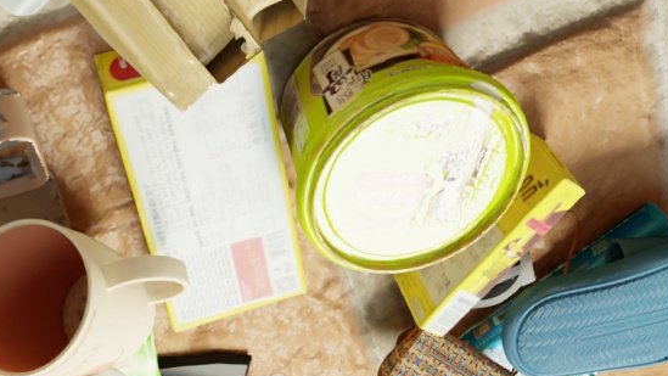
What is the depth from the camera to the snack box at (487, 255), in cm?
78.7
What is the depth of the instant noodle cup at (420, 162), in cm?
68.0
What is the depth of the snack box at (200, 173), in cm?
68.4
